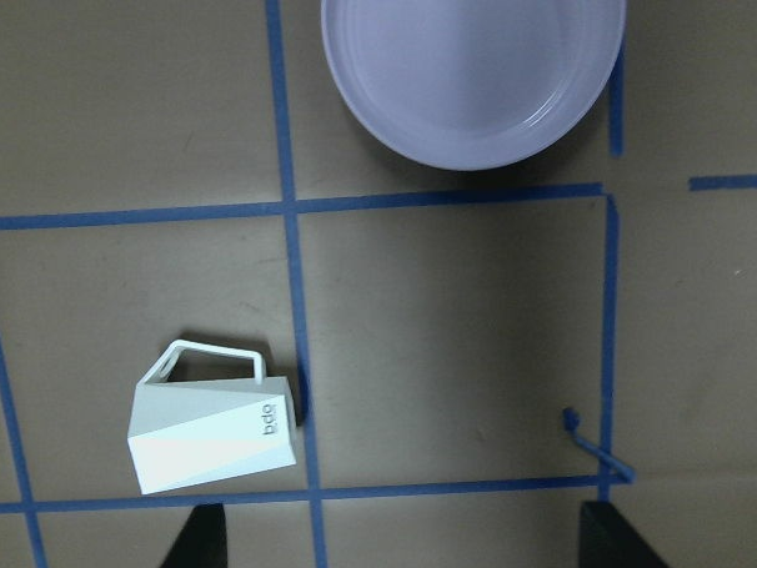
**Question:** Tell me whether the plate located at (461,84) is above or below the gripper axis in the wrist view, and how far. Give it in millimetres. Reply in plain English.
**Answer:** I'd say 183 mm up.

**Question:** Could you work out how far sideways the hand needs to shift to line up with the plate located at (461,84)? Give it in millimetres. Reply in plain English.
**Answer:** My estimate is 58 mm to the right.

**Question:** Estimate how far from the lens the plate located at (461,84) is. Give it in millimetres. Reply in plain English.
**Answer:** Close to 403 mm.

